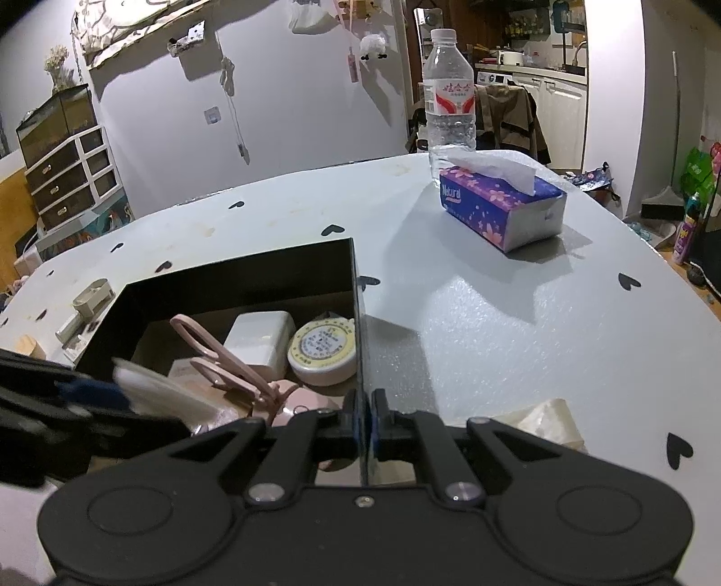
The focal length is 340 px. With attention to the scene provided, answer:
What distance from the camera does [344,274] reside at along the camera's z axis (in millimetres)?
235

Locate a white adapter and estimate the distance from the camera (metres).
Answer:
(262, 338), 0.215 metres

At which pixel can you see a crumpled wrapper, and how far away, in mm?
[545,424], 162 mm

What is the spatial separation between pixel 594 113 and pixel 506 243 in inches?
65.46

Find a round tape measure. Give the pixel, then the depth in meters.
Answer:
(322, 350), 0.213 meters

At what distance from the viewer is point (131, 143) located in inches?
35.95

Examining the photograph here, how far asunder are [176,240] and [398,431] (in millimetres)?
481

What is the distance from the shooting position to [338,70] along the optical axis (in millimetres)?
874

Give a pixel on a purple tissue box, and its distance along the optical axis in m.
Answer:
(500, 208), 0.273 m

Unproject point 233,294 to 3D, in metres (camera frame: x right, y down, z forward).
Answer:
(-0.102, -0.014, 0.241)

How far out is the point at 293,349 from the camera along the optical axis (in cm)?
21.8

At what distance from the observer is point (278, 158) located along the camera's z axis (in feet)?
3.474

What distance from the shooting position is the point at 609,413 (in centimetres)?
16.4

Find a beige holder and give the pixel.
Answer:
[86,307]

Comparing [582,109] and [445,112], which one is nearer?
[445,112]

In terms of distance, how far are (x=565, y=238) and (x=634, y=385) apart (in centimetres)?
19.1

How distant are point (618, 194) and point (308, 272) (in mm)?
1683

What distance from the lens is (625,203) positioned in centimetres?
117.9

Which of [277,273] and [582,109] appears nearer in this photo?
[277,273]

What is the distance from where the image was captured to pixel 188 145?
976mm

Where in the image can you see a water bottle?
(449, 104)

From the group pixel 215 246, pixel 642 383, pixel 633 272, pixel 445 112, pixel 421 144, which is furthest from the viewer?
pixel 421 144

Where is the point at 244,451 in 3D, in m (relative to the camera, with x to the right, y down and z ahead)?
(-0.030, 0.033, 0.072)
